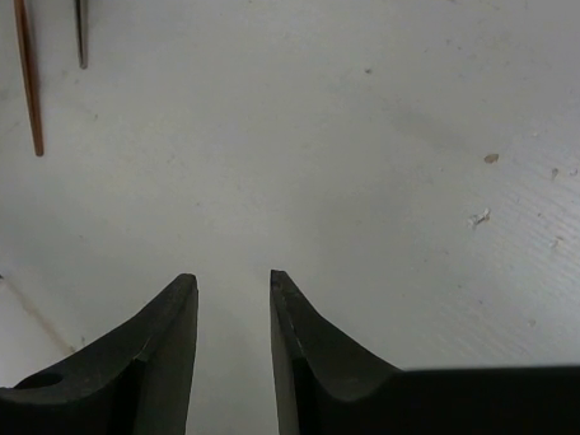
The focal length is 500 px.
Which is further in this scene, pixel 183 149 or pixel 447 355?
pixel 183 149

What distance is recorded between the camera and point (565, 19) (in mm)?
220

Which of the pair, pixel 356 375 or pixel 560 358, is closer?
pixel 356 375

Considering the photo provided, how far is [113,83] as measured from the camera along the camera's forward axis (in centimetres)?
29.6

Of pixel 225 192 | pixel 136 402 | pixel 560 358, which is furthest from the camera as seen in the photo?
pixel 225 192

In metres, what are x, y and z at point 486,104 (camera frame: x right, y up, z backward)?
(0.085, 0.049, -0.225)

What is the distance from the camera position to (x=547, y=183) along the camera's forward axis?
21.3 centimetres

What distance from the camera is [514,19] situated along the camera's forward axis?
22.7 centimetres

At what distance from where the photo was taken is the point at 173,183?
0.271 metres

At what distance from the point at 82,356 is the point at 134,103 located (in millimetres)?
230

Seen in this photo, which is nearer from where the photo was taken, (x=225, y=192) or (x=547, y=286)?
(x=547, y=286)

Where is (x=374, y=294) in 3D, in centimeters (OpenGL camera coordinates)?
(3.7, -3.4, -22.8)

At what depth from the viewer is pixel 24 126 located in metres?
0.316

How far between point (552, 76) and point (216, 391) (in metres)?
0.207

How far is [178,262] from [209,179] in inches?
1.83

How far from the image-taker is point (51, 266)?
0.953 feet

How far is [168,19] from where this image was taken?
290 mm

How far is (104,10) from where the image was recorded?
30.8 cm

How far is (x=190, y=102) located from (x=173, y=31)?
0.157 ft

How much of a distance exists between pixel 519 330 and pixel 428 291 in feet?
0.123

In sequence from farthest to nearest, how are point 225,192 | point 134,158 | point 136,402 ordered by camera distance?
point 134,158 → point 225,192 → point 136,402

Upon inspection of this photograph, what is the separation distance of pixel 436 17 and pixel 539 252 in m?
0.116

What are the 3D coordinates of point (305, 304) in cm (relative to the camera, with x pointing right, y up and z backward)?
(0.3, -2.0, -11.5)
